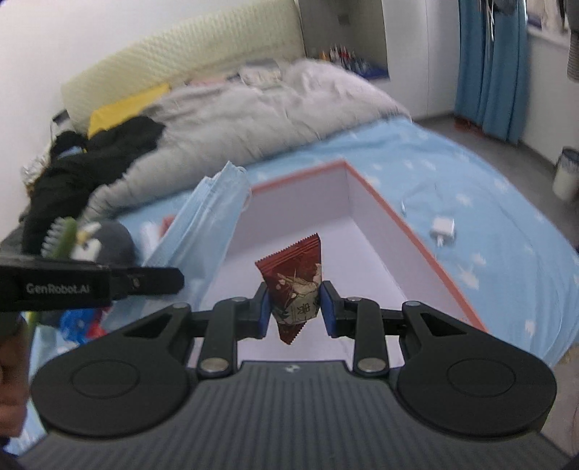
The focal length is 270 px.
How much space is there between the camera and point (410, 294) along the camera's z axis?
0.315 metres

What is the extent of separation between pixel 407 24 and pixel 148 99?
5.821ft

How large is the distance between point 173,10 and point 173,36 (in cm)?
22.3

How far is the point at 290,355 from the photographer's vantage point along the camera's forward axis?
0.309m

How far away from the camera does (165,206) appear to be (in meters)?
0.614

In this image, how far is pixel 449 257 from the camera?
0.372 meters

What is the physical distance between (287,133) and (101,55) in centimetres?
180.6

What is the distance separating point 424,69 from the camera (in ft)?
5.049

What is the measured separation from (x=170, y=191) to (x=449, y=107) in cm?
219.2

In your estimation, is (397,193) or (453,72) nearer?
(397,193)

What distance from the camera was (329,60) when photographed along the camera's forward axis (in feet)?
5.278

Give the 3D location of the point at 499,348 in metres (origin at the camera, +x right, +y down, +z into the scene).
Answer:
(0.056, 0.034, 0.051)

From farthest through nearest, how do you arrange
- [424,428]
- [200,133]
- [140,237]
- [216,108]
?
[216,108], [200,133], [140,237], [424,428]

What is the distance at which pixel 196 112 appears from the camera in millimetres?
892

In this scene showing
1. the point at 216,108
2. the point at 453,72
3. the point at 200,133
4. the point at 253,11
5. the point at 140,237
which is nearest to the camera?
the point at 140,237

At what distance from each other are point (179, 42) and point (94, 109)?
79.0 centimetres

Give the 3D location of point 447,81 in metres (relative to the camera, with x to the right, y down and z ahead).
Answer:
(1.198, -1.127, 1.644)

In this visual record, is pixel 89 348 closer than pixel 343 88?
Yes

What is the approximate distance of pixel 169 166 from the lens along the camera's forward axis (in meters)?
0.609

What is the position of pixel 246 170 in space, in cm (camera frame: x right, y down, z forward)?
(-11.9, -13.7, 65.7)

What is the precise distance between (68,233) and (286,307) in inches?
20.08

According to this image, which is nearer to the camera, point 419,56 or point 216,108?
point 216,108

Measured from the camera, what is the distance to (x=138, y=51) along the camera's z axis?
131.8 cm
